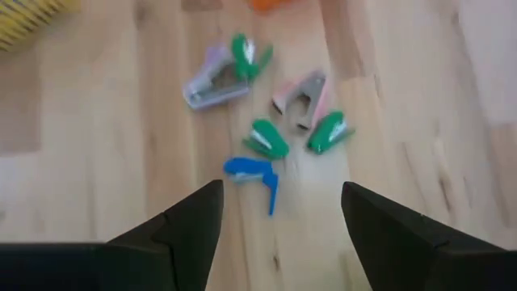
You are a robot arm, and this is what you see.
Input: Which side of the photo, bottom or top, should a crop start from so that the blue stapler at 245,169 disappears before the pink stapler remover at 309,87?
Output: bottom
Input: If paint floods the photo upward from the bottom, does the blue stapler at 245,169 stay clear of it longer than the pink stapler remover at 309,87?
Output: no
